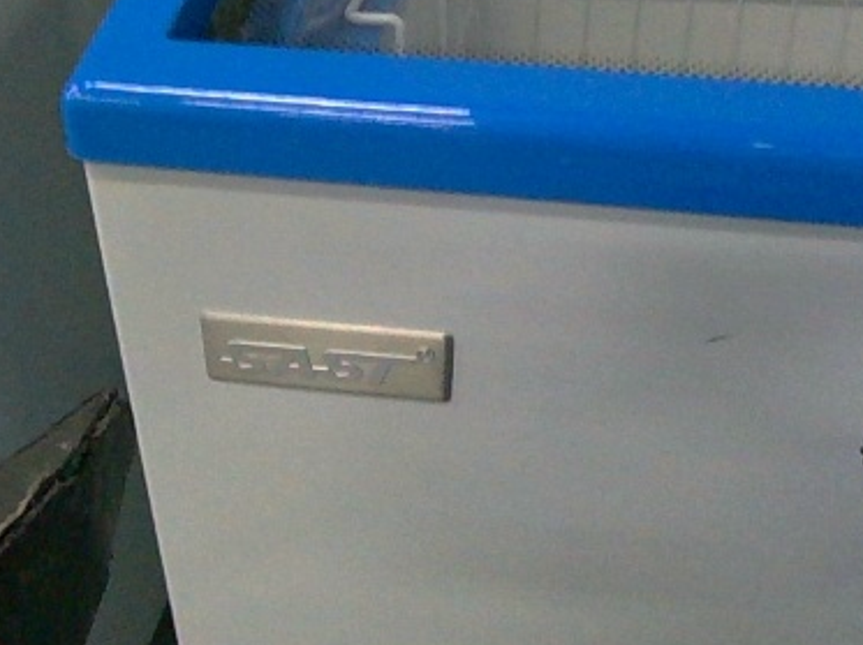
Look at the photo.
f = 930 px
In the gripper's forward direction, the gap from the tips to the metal nameplate at [322, 357] measures 13.8 centimeters.
Taken left-right from the claw, the metal nameplate at [322, 357] is located 3.6 centimeters left.
